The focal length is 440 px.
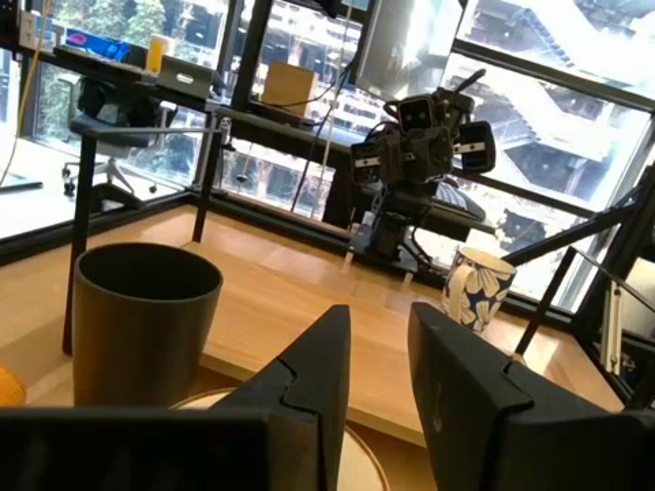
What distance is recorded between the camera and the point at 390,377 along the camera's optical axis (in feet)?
1.223

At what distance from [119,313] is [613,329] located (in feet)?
2.329

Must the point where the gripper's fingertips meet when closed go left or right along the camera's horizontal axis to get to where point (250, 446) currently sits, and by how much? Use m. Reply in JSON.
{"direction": "left", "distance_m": 0.020}

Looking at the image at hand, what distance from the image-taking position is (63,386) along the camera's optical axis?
1.058 ft

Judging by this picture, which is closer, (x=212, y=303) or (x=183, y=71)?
(x=212, y=303)

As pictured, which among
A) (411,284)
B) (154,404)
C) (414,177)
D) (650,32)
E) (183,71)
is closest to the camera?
(154,404)

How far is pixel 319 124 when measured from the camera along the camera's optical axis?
126.3 centimetres

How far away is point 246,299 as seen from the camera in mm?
429

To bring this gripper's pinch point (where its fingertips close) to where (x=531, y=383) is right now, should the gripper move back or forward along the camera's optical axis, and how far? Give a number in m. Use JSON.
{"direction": "back", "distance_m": 0.044}

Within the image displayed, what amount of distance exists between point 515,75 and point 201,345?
3.241 m

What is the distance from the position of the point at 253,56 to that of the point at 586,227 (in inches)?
34.67

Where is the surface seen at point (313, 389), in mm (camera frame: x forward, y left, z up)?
(64, 2, -21)

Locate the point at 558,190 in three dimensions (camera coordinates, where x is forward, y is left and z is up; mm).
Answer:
(2989, -1597, 381)

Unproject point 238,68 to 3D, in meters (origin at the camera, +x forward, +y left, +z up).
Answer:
(1.177, 0.235, 0.467)

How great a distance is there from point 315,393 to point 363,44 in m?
1.019

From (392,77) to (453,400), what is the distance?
108.6 centimetres

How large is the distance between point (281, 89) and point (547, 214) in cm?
214.8

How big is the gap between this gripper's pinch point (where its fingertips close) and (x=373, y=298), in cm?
52.8

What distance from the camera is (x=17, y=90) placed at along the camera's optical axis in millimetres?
2647

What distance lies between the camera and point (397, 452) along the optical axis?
1.124ft

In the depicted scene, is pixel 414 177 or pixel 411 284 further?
pixel 411 284

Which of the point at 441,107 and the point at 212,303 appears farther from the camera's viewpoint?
the point at 441,107

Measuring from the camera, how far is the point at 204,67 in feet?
6.198

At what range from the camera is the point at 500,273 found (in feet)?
1.847

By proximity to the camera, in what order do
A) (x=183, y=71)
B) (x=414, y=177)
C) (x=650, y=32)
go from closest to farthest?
(x=414, y=177) → (x=183, y=71) → (x=650, y=32)

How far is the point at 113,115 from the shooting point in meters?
2.419

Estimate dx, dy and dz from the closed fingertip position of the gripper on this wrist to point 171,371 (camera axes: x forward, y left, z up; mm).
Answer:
(132, 98, -48)
